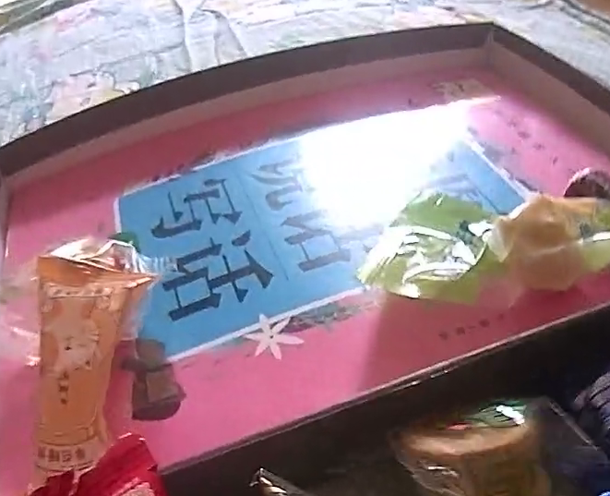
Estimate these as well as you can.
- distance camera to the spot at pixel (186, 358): 0.184 meters
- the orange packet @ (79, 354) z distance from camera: 0.147 meters
